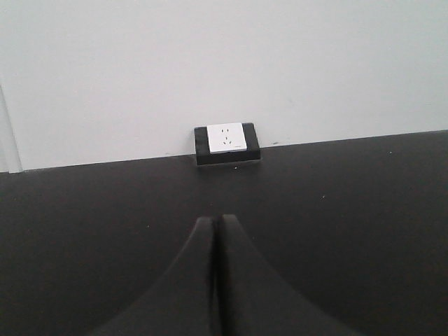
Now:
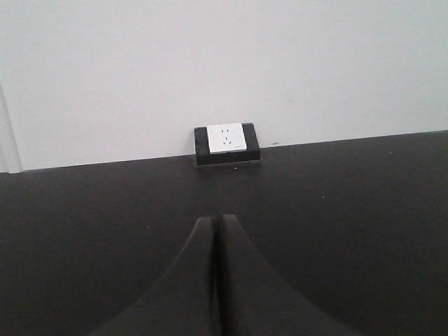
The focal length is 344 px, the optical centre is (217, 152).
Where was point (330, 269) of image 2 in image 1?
[330, 269]
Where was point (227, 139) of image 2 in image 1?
[227, 139]
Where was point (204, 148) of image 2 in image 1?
[204, 147]
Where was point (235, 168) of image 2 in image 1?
[235, 168]
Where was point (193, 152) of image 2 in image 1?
[193, 152]
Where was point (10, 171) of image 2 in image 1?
[10, 171]
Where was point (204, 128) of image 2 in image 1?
[204, 128]
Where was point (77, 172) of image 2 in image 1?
[77, 172]
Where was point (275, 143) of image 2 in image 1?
[275, 143]
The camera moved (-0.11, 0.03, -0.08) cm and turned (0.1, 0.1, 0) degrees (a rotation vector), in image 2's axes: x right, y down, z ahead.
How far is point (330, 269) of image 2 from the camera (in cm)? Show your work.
Match in image 1: (330, 269)
Lens distortion: small
With the camera's turn undone = (330, 269) rotated by (-0.1, -0.1, 0) degrees = (329, 270)
Shift in x = 329 − 330 = -1 px, too small to triangulate
Depth by eye ≈ 41.1 cm
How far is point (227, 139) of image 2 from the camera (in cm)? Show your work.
Match in image 1: (227, 139)
Lens distortion: small
With the camera's turn undone = (227, 139) rotated by (-0.1, -0.1, 0) degrees = (226, 140)
Shift in x = 226 − 227 = -1 px, too small to triangulate
Depth by eye ≈ 80.0 cm
